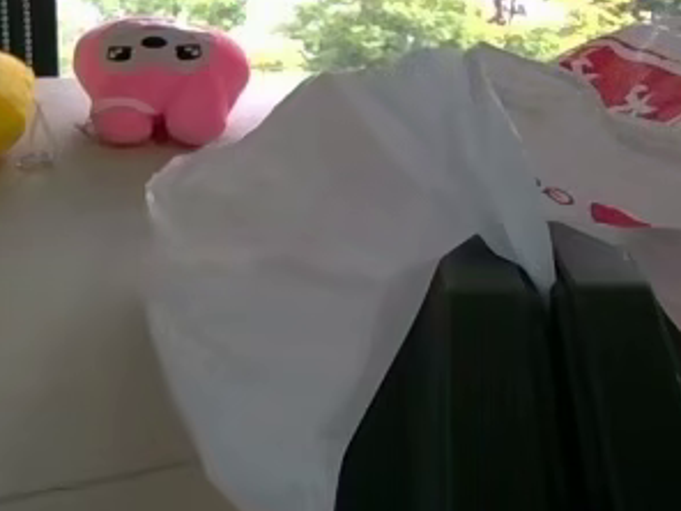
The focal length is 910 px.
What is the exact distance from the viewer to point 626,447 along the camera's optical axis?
0.06 metres

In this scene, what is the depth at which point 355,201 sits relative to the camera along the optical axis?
135 millimetres

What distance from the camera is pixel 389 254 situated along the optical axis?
12.3cm

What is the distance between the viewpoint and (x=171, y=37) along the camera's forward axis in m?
0.53

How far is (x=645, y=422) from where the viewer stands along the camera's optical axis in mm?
65

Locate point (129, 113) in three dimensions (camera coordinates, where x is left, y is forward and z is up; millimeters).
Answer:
(117, 518, 80)

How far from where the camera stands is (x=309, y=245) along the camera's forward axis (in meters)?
0.14

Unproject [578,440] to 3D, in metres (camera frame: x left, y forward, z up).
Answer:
(-0.017, 0.065, -0.013)

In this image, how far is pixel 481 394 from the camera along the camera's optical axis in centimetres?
6.7

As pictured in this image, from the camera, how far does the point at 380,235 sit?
0.414ft

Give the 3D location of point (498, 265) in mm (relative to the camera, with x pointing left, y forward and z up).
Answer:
(-15, 86, -1)

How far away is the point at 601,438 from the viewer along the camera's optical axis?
64 millimetres
